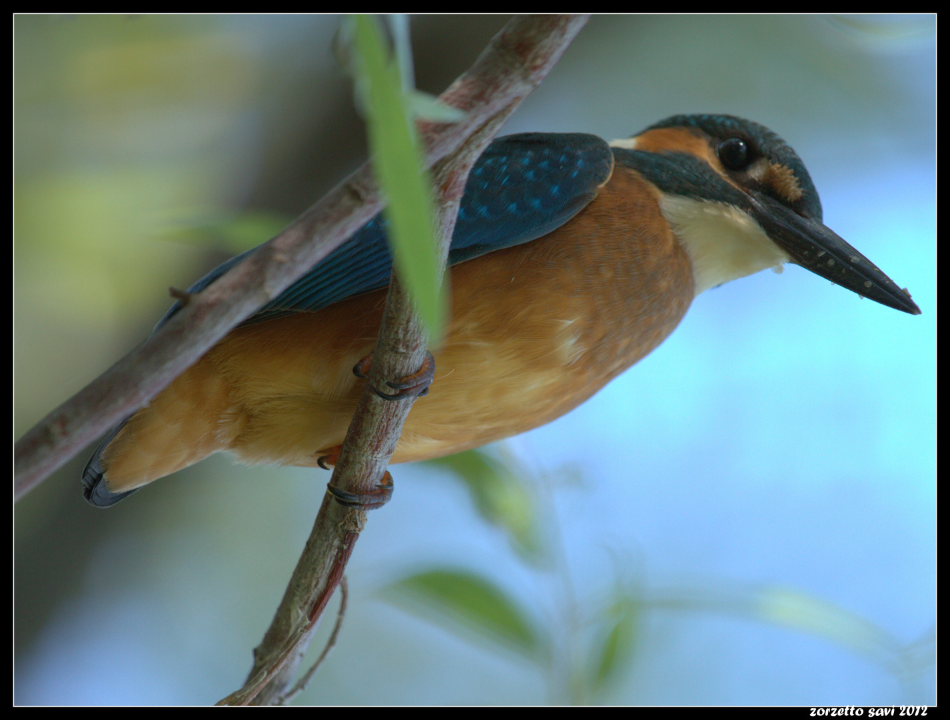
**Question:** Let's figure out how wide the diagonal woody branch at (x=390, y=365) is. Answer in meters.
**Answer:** 0.010 m.

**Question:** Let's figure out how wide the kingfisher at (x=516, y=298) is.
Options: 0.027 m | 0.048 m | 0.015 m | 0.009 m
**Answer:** 0.048 m

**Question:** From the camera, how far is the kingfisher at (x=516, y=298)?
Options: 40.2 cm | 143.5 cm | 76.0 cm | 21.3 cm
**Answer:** 21.3 cm

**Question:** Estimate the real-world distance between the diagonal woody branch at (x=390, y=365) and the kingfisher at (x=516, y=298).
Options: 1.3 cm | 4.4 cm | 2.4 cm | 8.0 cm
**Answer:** 4.4 cm

